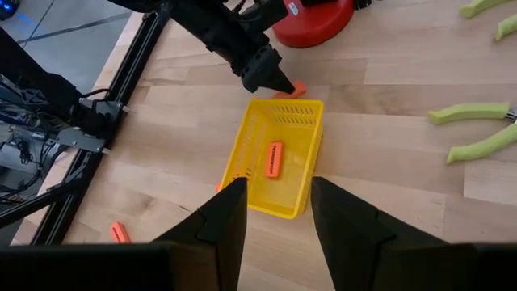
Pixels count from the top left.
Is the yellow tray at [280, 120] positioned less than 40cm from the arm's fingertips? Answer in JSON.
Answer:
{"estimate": true}
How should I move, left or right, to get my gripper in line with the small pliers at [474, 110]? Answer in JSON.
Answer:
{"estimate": "right"}
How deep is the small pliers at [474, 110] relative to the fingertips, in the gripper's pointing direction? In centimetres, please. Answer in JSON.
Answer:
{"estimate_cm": 19.0}
